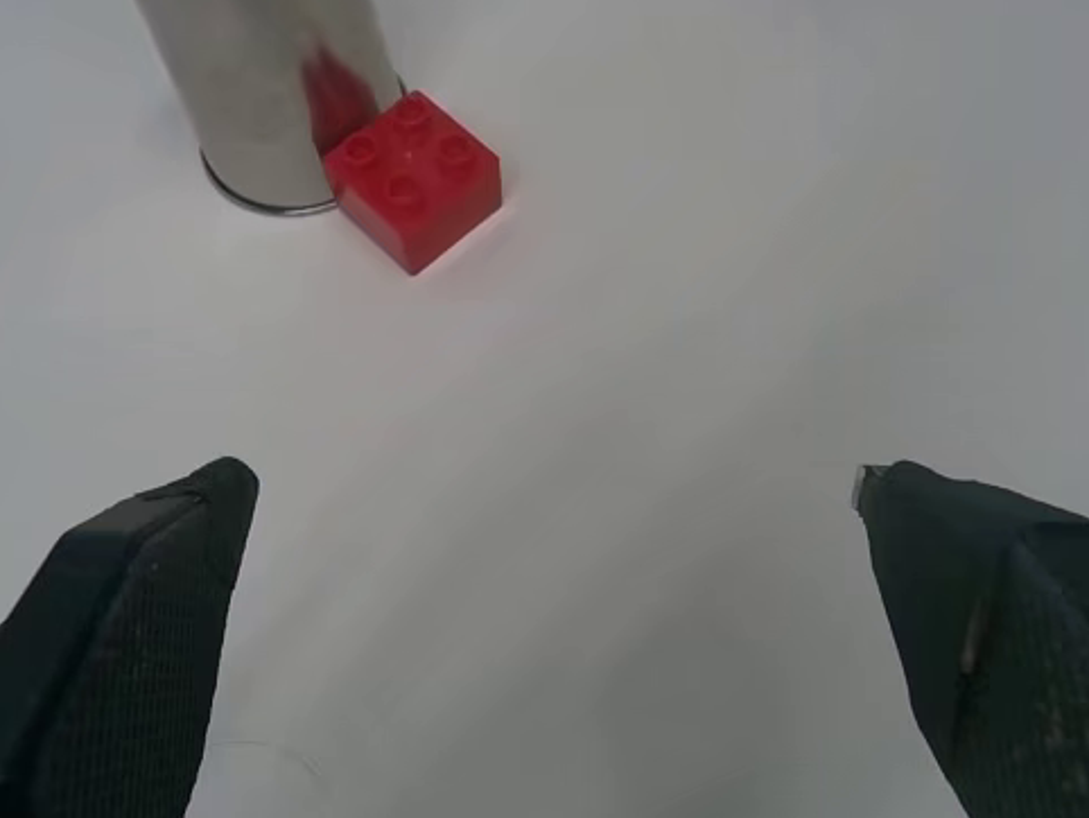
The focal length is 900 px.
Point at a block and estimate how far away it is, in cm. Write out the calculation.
Location: (412, 179)
Edge pixels: (370, 120), (463, 237)
Size in pixels = √((463 − 370)² + (237 − 120)²) = 149 px
Actual size ≈ 3.8 cm
Distance = focal length × actual size / size in pixels = 900 × 3.8 / 149 = 23.0 cm
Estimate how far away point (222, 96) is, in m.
0.210
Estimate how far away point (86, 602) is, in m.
0.066
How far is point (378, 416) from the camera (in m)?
0.212
